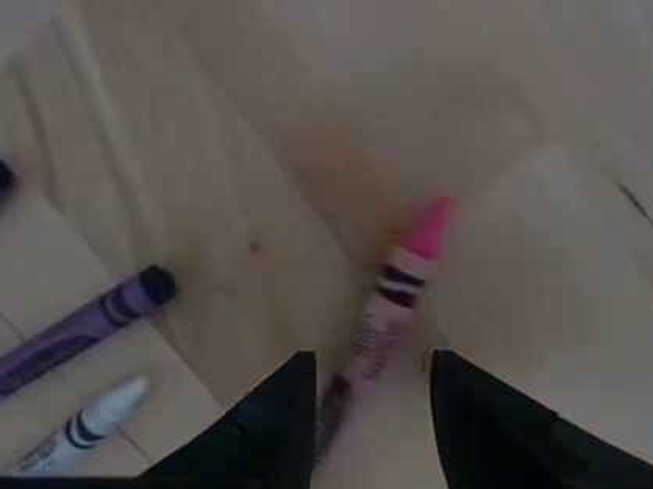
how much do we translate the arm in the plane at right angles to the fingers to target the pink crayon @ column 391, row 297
Right: 0.1 in and up: 0.5 in.
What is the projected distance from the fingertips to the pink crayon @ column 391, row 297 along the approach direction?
0.2 in.
